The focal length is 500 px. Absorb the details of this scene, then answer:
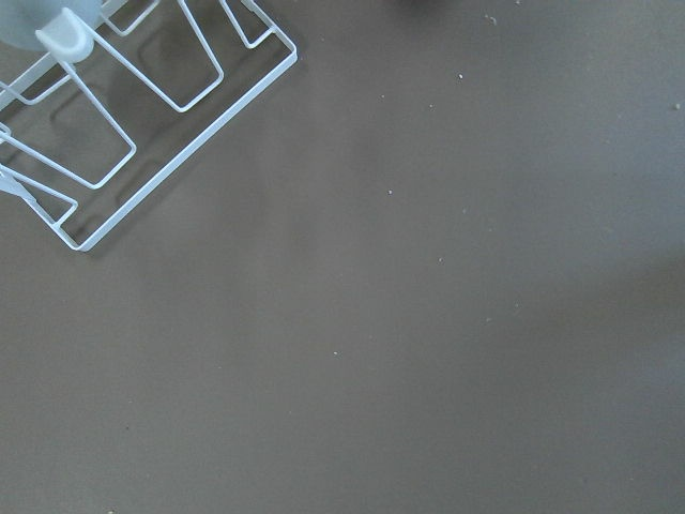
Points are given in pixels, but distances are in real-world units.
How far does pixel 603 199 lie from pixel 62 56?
1.253 feet

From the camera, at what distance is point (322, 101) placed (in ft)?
1.299

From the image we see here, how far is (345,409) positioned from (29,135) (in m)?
0.323

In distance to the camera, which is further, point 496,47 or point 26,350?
point 496,47

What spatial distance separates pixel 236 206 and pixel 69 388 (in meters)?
0.185

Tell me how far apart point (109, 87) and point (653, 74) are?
1.440 ft

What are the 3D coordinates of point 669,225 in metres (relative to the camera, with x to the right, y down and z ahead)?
(0.263, -0.028, 0.399)

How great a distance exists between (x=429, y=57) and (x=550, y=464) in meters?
0.334

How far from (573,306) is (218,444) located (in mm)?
293

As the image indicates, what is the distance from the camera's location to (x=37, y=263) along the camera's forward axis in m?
0.379

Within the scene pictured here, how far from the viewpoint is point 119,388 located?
37.4cm

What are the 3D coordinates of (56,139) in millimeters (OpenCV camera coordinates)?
(-223, -93, 385)

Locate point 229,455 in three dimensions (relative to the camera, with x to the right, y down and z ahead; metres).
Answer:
(-0.085, 0.147, 0.374)

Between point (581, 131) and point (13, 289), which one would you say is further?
point (581, 131)

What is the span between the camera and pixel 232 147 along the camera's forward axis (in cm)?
39.1

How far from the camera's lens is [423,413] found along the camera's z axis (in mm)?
382

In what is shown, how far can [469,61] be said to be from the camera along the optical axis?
40.3 centimetres

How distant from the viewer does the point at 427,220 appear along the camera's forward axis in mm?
392

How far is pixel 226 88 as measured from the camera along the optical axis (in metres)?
0.393

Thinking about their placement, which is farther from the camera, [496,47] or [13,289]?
[496,47]

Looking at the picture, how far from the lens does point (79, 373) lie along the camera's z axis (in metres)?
0.374
